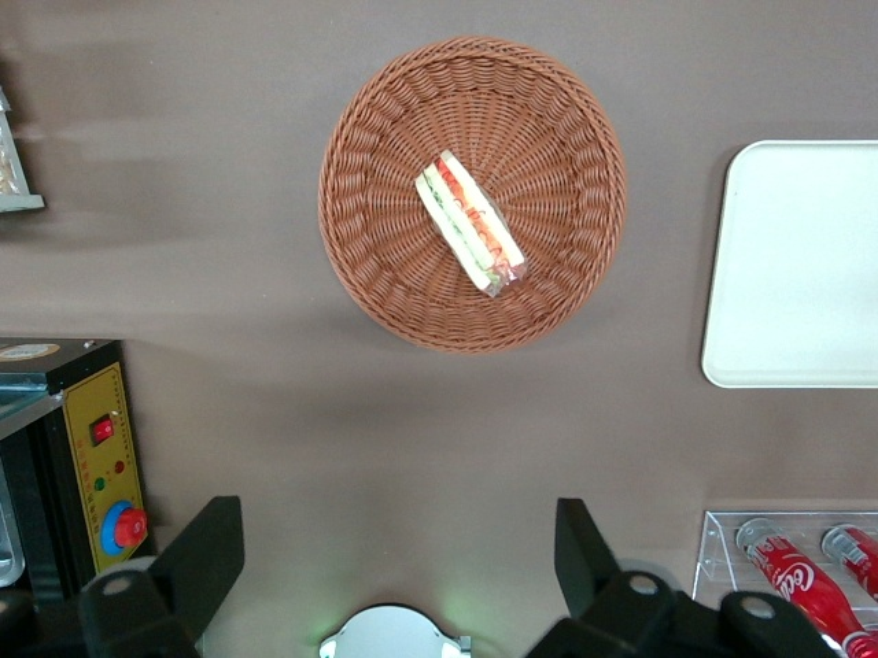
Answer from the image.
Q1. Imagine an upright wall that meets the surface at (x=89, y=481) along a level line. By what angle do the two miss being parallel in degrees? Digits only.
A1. 0

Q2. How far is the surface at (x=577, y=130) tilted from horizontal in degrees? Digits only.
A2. 64

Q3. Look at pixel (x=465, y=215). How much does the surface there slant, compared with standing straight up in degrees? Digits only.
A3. 49

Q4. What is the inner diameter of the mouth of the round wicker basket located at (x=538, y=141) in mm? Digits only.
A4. 274

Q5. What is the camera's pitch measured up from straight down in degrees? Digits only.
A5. 15

